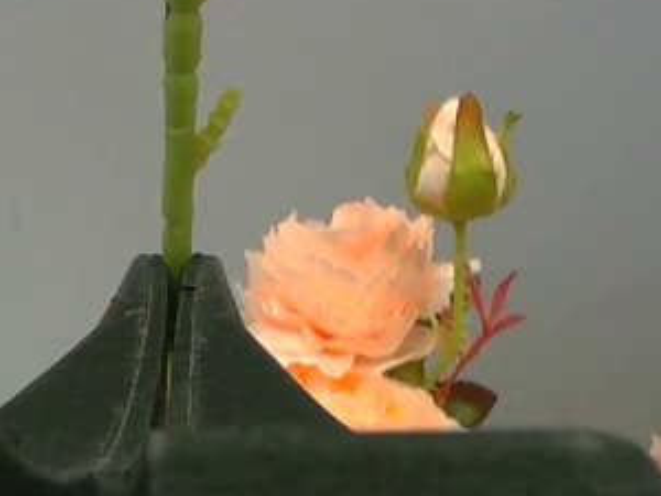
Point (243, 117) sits 0.486 metres from the camera.
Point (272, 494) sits 0.033 metres from the camera.
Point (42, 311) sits 0.519 metres from the camera.
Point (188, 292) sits 0.123 metres from the camera.
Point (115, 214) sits 0.499 metres from the camera.
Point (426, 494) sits 0.034 metres from the camera.
